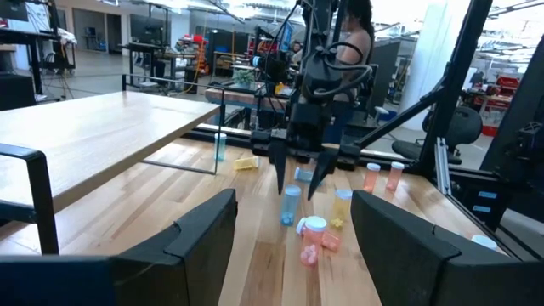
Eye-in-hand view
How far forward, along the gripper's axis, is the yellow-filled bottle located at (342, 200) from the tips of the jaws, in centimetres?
about 28.6 centimetres
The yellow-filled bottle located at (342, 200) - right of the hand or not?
yes
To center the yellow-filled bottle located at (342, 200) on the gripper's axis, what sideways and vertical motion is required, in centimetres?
right: 9.7 centimetres; down: 15.8 centimetres
